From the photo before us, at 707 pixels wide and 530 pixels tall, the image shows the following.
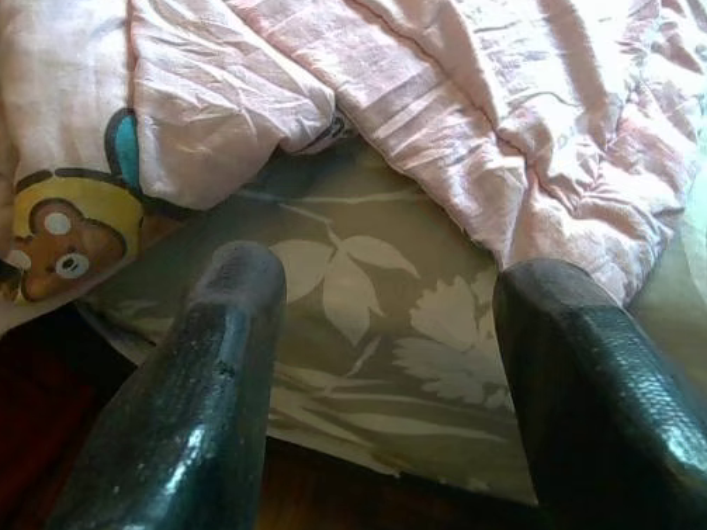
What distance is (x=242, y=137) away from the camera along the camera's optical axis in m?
0.248

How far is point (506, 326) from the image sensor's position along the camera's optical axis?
0.320 feet

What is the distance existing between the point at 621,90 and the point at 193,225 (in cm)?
24.7

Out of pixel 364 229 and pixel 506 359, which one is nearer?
pixel 506 359

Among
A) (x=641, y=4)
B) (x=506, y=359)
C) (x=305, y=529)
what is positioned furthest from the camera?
(x=305, y=529)

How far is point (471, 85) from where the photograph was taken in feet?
0.937

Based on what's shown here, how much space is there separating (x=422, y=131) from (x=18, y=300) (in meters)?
0.201

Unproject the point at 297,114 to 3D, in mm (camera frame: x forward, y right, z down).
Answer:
(257, -26, -69)

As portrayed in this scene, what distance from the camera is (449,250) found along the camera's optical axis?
0.292 meters

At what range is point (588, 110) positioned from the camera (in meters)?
0.303

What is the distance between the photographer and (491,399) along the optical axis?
1.072ft

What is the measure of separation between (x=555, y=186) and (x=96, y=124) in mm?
215

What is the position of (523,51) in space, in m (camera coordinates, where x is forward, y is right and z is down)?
(0.303, 0.092, -0.115)

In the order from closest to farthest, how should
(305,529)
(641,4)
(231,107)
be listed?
1. (231,107)
2. (641,4)
3. (305,529)

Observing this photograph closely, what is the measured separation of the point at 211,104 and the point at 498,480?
13.00 inches

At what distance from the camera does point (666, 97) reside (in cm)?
31.6

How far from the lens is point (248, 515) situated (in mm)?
72

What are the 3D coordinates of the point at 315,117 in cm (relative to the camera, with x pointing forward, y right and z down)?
(26.3, -1.8, -6.9)

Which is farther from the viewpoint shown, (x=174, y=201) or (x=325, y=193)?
(x=325, y=193)

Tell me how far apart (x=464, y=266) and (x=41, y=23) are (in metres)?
0.224

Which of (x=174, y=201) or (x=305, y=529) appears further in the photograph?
(x=305, y=529)

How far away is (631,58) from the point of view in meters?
0.323

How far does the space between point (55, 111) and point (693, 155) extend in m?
0.312
